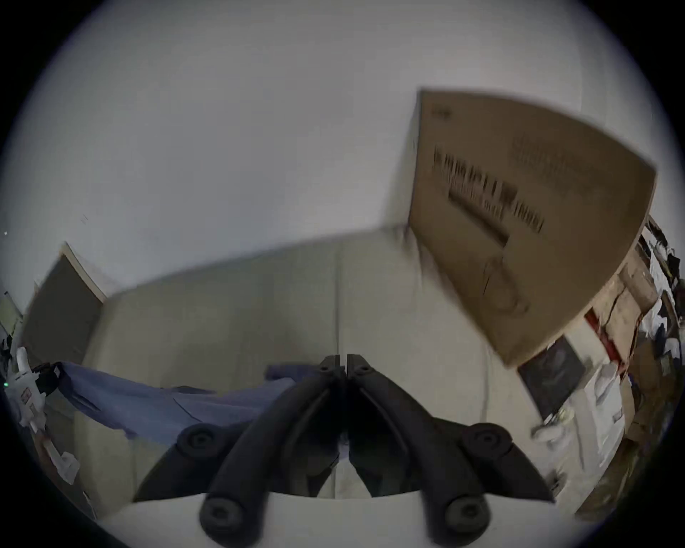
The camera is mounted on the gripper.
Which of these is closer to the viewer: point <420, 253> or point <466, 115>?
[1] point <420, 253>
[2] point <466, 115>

2

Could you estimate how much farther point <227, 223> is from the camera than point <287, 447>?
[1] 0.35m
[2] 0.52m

2

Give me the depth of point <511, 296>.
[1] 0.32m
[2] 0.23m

1

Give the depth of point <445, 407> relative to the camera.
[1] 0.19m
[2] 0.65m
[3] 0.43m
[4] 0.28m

4

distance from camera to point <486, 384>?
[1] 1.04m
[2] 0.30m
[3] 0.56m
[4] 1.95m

2

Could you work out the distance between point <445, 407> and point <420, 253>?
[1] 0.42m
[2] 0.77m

1

